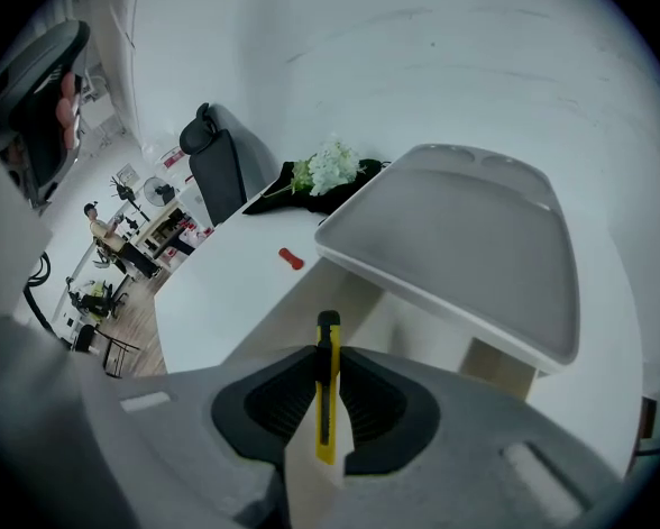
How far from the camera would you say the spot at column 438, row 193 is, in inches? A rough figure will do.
5 in

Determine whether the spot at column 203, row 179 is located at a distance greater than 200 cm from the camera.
no

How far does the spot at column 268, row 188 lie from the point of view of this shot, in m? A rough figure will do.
0.47 m

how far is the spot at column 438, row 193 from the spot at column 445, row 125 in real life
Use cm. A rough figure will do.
24 cm

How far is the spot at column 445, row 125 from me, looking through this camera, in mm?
219 mm

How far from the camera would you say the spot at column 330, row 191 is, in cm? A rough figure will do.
29 cm

